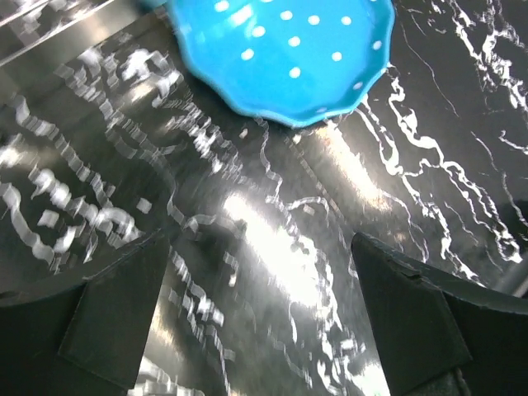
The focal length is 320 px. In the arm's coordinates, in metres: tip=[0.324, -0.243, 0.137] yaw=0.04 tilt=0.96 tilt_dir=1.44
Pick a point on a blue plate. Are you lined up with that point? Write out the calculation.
Blue plate: at (292, 62)
Where the gripper would land if lowered straight down: (226, 234)
Error right in the image ≈ 0.052 m
Error up in the image ≈ 0.151 m
Image right, in the arm's axes = (cos(yaw), sin(yaw)) = (cos(0.04), sin(0.04)) = (0.999, 0.040)
Image up, in the arm's axes = (-sin(yaw), cos(yaw)) = (-0.040, 0.999)
Move = error right * image right + error up * image up = 0.052 * (0.999, 0.040) + 0.151 * (-0.040, 0.999) = (0.046, 0.153) m
Target = tip + move = (0.324, -0.243) + (0.046, 0.153) = (0.370, -0.090) m
Distance to move = sqrt(0.046^2 + 0.153^2) = 0.160 m
Lined up (within 0.02 m)? 0.160 >= 0.02, so no
